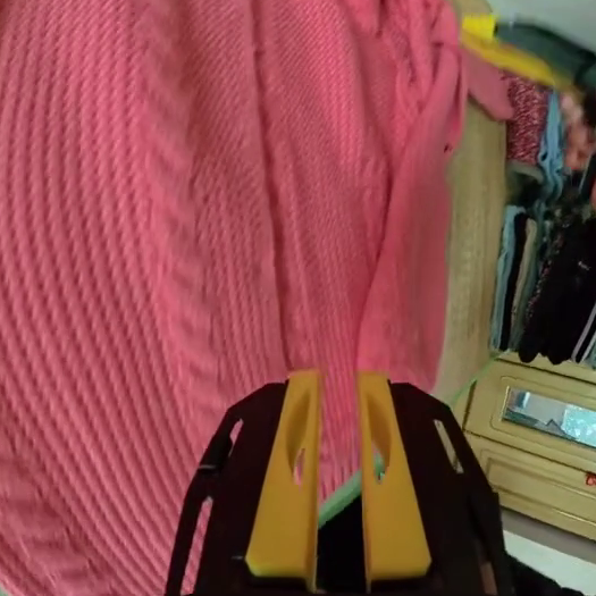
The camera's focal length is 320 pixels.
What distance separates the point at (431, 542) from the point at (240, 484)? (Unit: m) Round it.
0.05 metres.
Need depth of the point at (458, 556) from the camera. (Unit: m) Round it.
0.05 metres.
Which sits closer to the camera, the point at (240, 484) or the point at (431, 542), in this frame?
The point at (431, 542).
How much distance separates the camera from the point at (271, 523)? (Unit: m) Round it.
0.06 metres.
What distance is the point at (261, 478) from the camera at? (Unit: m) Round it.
0.07 metres.
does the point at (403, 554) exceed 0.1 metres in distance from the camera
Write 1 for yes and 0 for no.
0
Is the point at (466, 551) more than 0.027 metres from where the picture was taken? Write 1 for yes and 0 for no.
1
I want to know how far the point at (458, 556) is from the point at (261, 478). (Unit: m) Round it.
0.05 metres.
